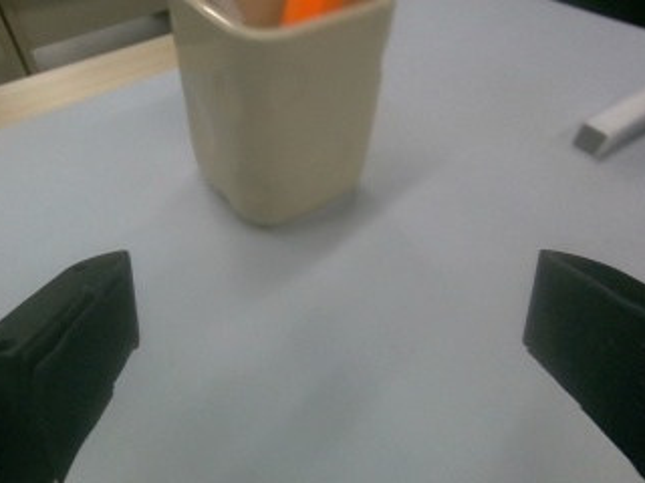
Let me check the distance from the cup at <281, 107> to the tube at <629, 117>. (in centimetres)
Just about 25.2 centimetres.

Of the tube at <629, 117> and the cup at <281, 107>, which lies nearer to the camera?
The cup is in front.

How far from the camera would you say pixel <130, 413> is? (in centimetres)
It's about 16.3 centimetres away.

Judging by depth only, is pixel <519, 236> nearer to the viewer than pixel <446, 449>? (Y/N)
N.

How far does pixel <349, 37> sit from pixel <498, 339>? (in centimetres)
About 14.5 centimetres.

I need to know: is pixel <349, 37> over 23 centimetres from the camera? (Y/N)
N.

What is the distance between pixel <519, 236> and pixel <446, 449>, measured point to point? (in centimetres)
Looks like 12.9 centimetres.

